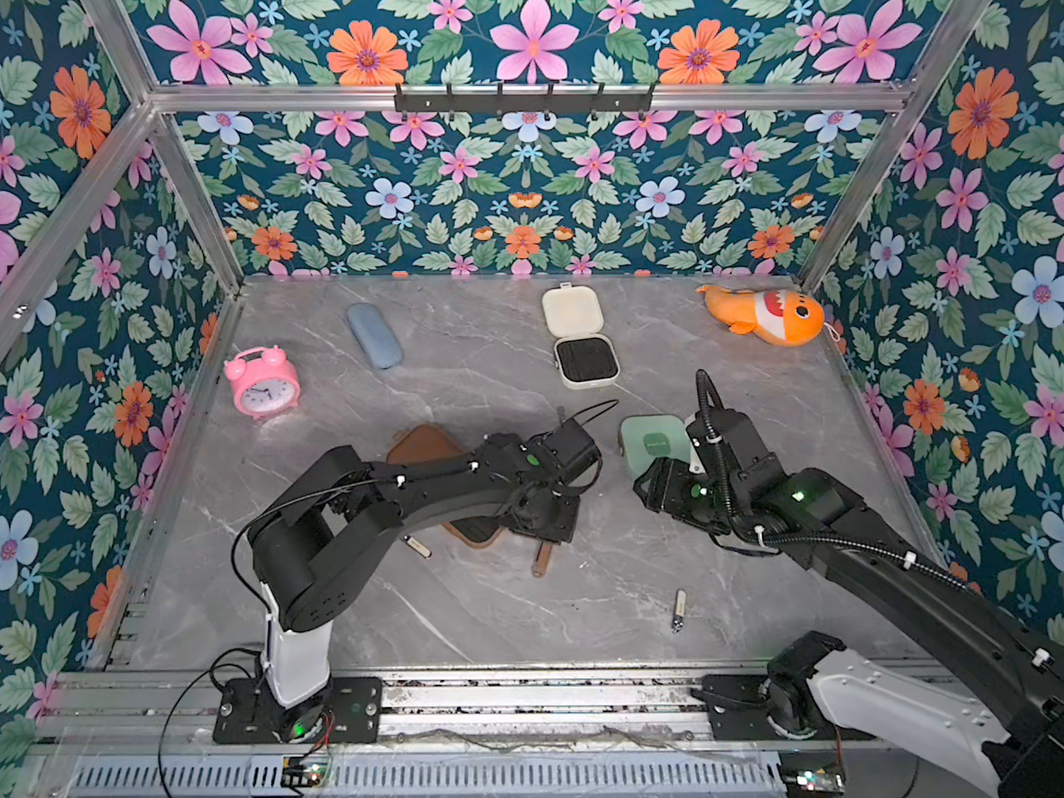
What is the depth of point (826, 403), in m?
1.04
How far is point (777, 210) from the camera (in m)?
1.15
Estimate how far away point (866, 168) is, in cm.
104.6
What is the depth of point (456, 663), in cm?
80.3
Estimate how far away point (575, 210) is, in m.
1.15
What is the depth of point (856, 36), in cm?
89.6
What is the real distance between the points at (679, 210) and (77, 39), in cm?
98.6
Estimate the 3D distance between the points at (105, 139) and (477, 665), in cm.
90.2
